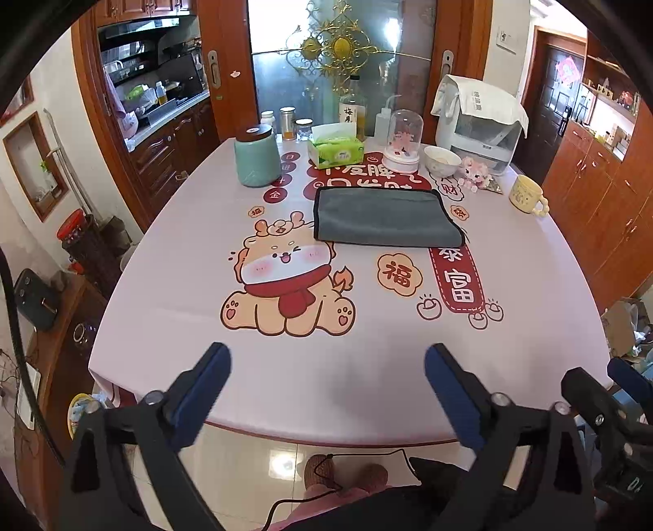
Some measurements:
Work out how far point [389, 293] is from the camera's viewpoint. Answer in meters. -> Point [389, 293] sits about 0.400 m away.
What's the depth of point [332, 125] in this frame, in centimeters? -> That's 58.3 cm.
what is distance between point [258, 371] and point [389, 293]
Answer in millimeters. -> Roughly 236 mm in a straight line.
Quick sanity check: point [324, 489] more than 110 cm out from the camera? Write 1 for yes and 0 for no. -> 0
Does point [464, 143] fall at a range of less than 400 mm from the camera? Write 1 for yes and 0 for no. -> 0
